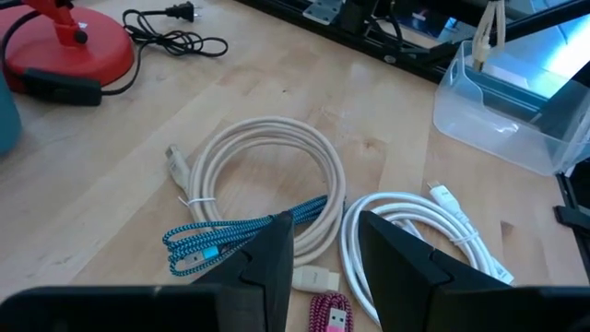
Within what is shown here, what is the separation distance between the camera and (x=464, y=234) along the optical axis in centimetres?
28.5

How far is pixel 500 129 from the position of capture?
1.255 feet

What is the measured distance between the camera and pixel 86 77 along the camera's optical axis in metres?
0.307

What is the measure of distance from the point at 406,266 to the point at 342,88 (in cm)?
38.6

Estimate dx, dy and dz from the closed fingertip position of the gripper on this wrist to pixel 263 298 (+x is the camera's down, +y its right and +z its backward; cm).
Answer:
(0.5, -1.7, 5.3)

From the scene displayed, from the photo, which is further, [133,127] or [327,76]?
[327,76]

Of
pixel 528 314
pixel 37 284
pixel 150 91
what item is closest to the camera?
pixel 528 314

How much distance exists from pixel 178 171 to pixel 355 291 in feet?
0.594

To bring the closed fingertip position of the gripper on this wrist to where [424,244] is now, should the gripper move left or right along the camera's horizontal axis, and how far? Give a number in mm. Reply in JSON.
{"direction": "right", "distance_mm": 23}

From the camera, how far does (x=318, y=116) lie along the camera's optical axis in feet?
1.233

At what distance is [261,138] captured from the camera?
0.930 feet

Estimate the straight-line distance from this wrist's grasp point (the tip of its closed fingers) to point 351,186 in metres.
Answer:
0.211

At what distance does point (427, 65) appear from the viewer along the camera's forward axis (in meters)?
0.490

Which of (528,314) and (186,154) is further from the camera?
(186,154)

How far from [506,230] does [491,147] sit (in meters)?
0.128

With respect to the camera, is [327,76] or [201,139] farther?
[327,76]

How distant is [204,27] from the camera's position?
1.487ft

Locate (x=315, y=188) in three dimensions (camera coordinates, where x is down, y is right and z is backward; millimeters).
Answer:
(20, 19, -303)

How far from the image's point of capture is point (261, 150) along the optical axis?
31.9cm

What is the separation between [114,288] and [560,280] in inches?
15.72

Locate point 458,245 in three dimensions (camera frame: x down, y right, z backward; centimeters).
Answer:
(7.4, 15.6, -28.6)

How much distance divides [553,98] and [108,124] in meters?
0.619

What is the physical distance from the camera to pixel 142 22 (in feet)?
1.380

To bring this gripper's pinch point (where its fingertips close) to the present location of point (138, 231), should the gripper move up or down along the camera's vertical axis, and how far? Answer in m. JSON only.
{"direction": "down", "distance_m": 0.030}

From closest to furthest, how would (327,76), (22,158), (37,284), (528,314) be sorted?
(528,314), (37,284), (22,158), (327,76)

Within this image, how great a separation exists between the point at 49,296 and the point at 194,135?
0.292 metres

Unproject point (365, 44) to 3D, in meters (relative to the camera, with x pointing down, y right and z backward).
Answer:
(-0.210, 0.115, -0.502)
